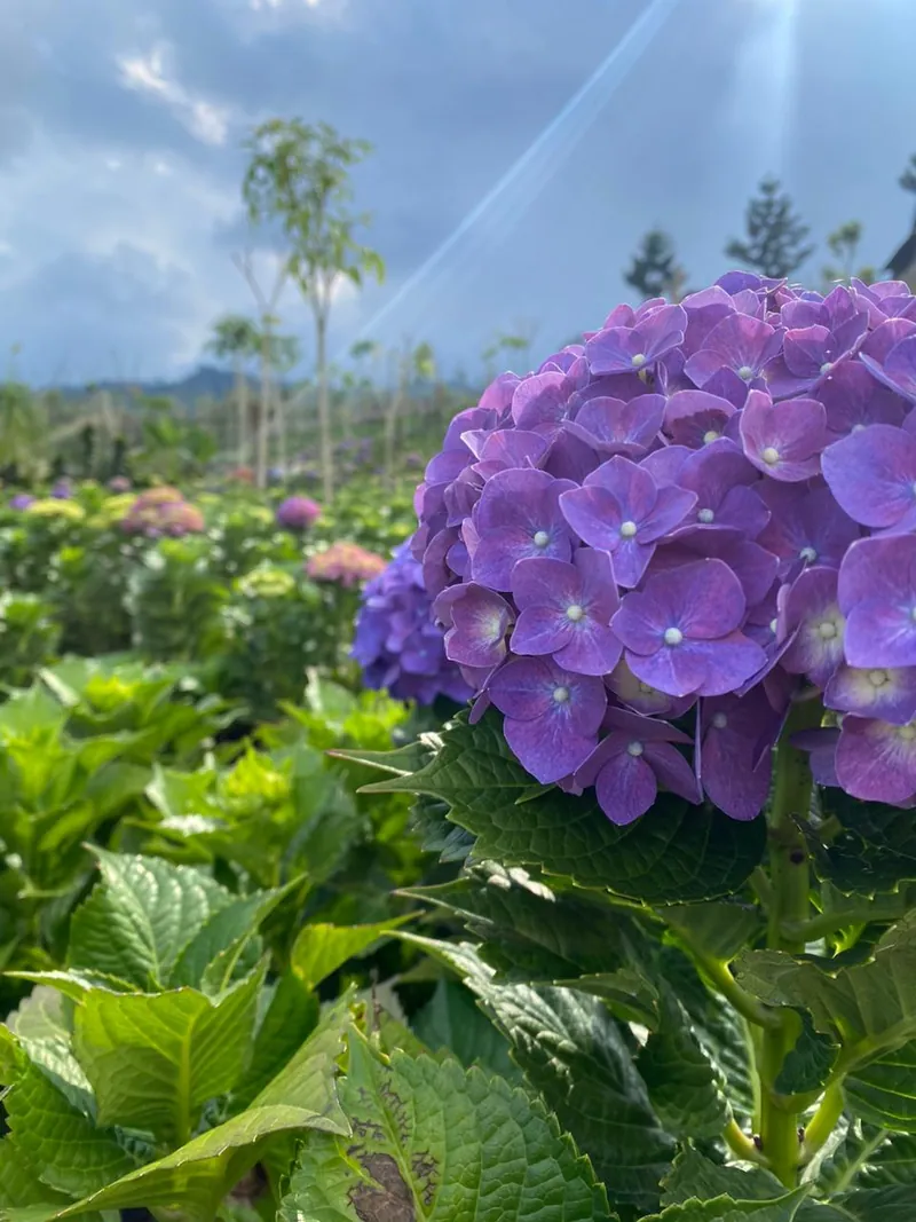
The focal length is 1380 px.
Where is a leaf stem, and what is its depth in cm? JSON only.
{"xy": [782, 917], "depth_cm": 47.1}
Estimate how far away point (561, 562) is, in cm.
42.7
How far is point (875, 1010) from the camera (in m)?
0.44
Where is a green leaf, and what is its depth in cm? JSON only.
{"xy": [579, 825], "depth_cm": 44.5}
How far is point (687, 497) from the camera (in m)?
0.42
